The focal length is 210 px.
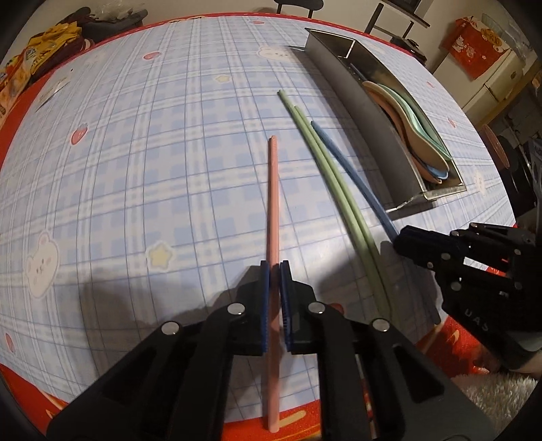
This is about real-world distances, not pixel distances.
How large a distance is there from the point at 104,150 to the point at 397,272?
10.83 inches

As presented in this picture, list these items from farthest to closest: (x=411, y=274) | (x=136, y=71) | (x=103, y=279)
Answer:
(x=136, y=71) → (x=411, y=274) → (x=103, y=279)

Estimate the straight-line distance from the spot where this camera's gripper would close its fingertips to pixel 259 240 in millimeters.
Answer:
22

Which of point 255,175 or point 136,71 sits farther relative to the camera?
point 136,71

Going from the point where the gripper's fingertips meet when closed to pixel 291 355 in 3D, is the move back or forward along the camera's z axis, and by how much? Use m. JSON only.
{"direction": "back", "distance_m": 0.018}

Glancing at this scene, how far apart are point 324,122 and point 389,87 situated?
0.14 meters

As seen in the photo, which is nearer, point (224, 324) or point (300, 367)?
point (224, 324)

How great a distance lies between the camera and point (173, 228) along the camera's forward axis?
128mm

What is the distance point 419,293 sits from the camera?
141 mm

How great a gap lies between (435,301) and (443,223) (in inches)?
3.44

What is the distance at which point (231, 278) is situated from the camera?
0.12 m

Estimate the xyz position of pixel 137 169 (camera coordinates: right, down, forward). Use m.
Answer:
(-0.105, -0.038, 0.137)

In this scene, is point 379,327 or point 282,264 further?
point 282,264

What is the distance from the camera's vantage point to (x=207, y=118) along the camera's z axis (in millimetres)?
164

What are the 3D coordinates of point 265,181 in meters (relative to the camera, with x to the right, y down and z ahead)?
(-0.004, -0.026, 0.151)

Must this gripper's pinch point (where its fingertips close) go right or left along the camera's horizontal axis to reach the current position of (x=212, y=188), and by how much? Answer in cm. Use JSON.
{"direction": "left", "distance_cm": 4.1}

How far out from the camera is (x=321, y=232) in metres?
0.14

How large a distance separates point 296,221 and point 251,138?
78 millimetres

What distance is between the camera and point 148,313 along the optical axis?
4.17 inches

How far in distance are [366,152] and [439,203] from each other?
0.363 ft

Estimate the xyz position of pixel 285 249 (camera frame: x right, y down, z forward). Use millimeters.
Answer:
(10, 21, 136)

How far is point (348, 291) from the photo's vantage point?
0.13 m

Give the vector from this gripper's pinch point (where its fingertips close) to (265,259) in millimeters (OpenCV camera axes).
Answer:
(-3, -8, 1)

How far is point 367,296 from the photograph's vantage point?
133 mm

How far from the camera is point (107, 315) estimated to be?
3.85 inches

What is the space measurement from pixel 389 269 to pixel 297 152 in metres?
0.12

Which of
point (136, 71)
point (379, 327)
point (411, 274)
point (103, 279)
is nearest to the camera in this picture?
point (379, 327)
